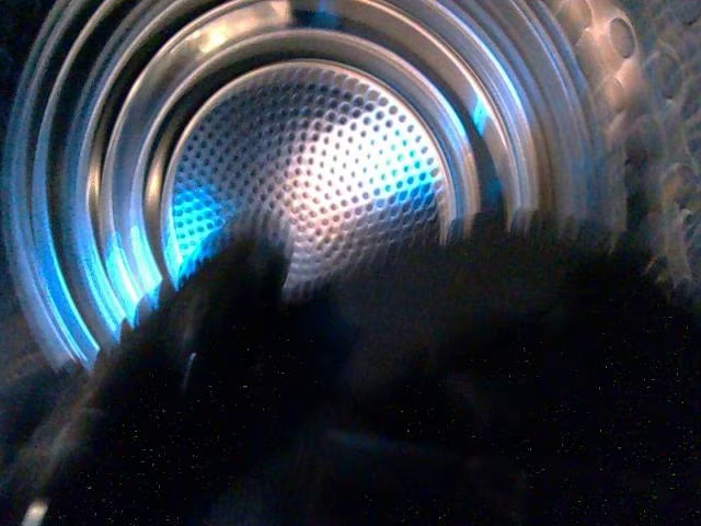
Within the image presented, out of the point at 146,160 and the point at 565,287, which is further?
the point at 146,160

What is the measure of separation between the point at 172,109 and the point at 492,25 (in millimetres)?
319

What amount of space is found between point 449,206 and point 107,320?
14.91 inches

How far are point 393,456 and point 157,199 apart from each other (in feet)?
1.585

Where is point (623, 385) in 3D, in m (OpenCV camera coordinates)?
(0.044, 0.020, 0.070)

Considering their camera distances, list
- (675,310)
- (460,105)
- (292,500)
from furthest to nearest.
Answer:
(460,105) → (675,310) → (292,500)

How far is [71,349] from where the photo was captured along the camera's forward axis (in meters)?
0.455

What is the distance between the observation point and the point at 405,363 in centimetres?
7.8

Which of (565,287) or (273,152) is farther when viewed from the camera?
(273,152)

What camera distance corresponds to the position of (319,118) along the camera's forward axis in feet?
1.476

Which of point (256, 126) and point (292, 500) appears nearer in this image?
point (292, 500)

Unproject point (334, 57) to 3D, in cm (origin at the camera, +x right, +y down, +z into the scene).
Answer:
(-1.5, -20.0, 43.5)

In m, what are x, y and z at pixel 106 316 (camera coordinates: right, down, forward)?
(-0.261, 0.060, 0.473)

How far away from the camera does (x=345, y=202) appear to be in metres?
0.463

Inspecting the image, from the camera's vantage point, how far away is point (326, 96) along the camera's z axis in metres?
0.443

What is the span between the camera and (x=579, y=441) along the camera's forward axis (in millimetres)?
63

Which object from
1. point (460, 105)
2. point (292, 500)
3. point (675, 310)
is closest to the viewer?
point (292, 500)

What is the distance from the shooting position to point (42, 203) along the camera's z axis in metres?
0.441

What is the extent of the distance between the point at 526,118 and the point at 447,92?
0.077 m

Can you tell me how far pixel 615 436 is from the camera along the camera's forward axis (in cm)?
6.3

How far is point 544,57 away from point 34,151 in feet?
1.540

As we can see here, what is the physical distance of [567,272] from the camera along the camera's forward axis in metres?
0.092
